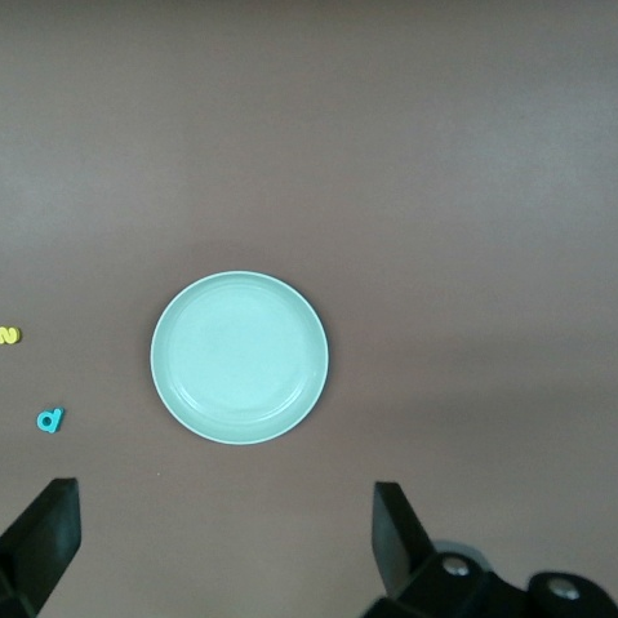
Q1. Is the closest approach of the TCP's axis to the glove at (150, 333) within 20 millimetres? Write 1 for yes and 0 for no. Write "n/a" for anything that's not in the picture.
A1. n/a

Q2. Current distance from fingertips to the green plate (mm)? Just the number. Write "n/a" for anything that's not in the picture.
A2. 413

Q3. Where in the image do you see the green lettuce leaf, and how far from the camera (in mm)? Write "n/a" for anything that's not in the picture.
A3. n/a

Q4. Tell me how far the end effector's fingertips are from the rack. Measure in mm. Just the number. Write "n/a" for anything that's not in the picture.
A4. n/a

